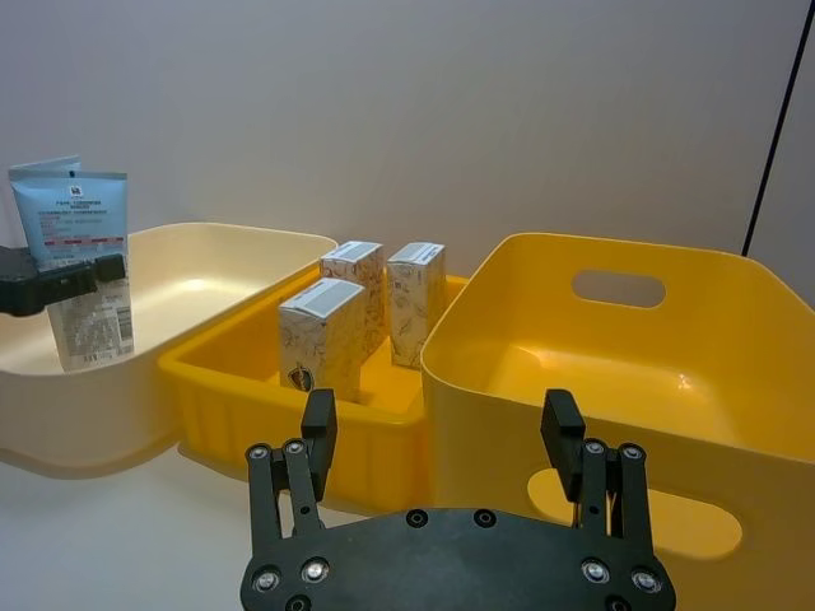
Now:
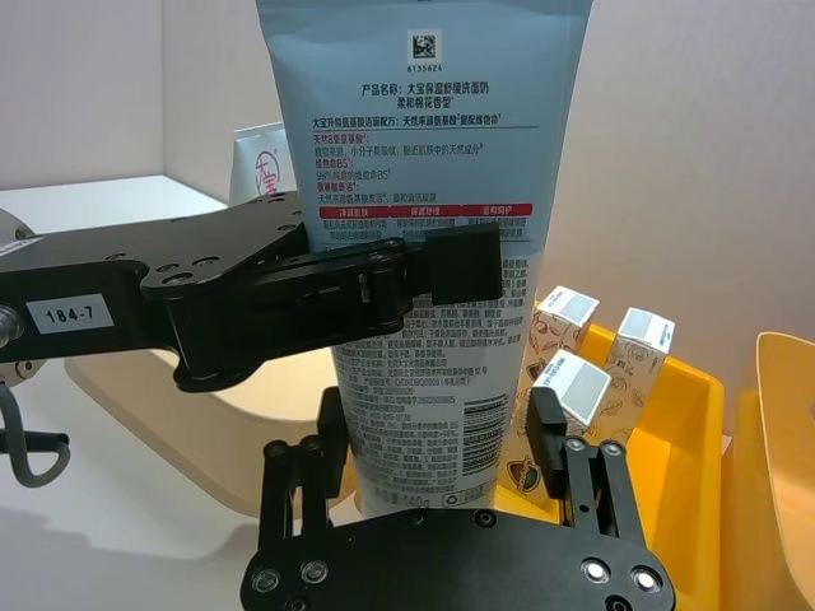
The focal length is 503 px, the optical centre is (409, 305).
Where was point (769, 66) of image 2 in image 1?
[457, 28]
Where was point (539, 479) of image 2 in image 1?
[312, 381]
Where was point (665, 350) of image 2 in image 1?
[425, 263]
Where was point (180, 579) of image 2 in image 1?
out of view
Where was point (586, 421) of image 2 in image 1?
[324, 316]
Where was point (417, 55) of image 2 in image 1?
moved
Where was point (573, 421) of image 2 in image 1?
[313, 318]
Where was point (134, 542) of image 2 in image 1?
out of view
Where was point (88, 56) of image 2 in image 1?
out of view
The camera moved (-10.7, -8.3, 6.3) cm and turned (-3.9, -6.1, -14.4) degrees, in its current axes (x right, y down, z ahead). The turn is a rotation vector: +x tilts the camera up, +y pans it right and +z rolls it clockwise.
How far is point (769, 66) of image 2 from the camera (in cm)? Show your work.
In image 1: (457, 28)
Lens distortion: small
With the camera's turn undone = (457, 28) rotated by (3.9, 6.1, 14.4) degrees = (591, 4)
Shift in x = 591 − 769 = -178 px
Pixels from centre = 591 − 409 = 182 px
Depth = (focal length × move right − pixels from centre × move ahead) / shift = (503 × (-10.7) − 182 × 6.3) / (-178) = (-5382.1 − 1146.6) / (-178) = -6528.7 / (-178) = 36.7 cm
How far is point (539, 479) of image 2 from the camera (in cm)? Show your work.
In image 1: (312, 381)
Lens distortion: small
With the camera's turn undone = (312, 381) rotated by (3.9, 6.1, 14.4) degrees = (355, 326)
Shift in x = 355 − 539 = -184 px
Pixels from centre = 355 − 409 = -54 px
Depth = (focal length × move right − pixels from centre × move ahead) / shift = (503 × (-10.7) − (-54) × 6.3) / (-184) = (-5382.1 − (-340.2)) / (-184) = -5041.9 / (-184) = 27.4 cm
